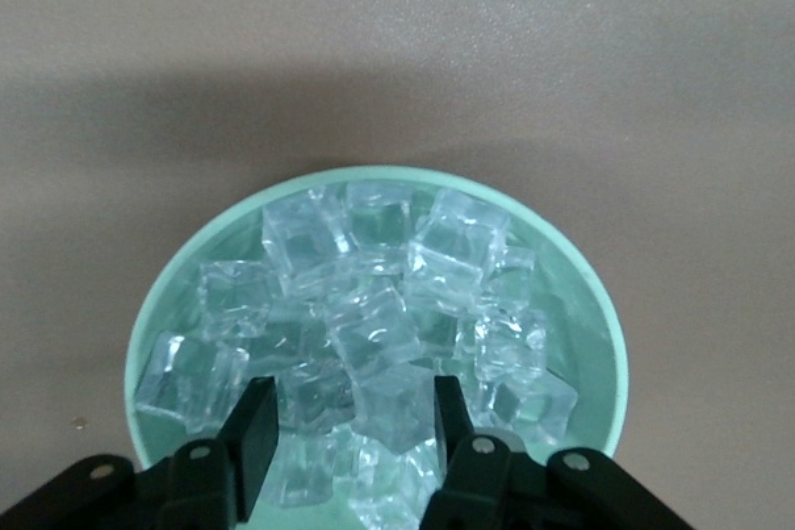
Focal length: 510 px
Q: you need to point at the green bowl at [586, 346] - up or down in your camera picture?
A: up
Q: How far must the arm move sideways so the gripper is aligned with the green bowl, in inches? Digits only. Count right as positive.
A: 2.6
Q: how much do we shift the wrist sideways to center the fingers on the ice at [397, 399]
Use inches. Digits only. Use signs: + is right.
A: 0.5
